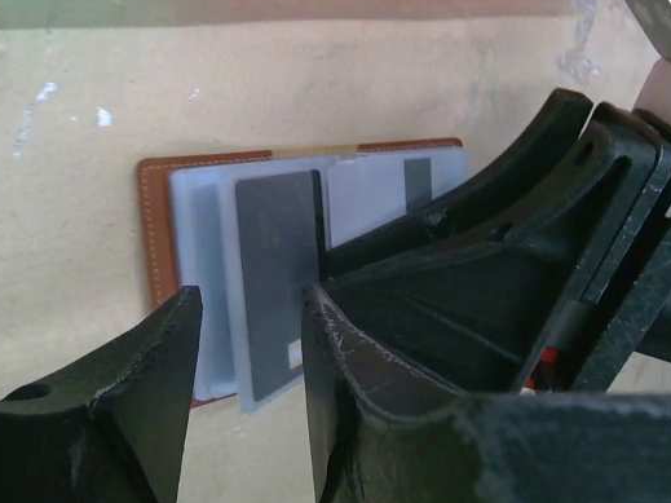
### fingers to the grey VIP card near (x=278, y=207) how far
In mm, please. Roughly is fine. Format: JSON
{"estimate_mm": 65}

